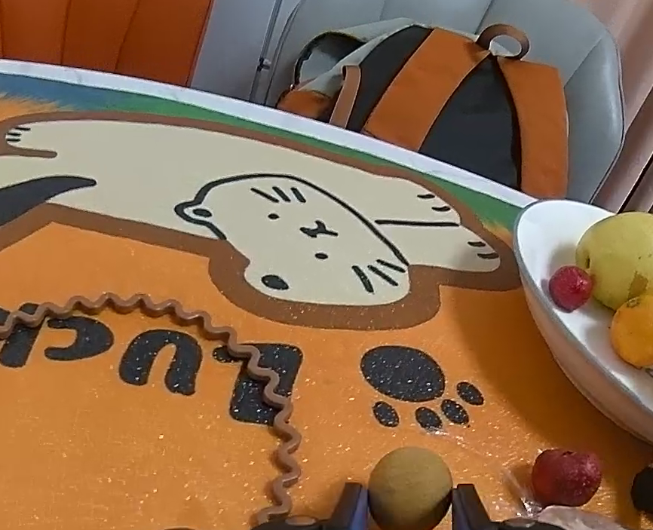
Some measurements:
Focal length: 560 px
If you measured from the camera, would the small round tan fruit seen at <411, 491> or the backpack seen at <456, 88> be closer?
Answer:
The small round tan fruit.
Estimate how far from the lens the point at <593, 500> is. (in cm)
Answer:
Approx. 19.6 cm.
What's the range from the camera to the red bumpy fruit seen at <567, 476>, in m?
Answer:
Approx. 0.178 m.
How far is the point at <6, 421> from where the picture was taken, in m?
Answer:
Approx. 0.162 m.
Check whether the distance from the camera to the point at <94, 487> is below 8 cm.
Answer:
No.
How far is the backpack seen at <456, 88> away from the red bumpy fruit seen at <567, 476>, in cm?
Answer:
Approx. 55.3 cm.
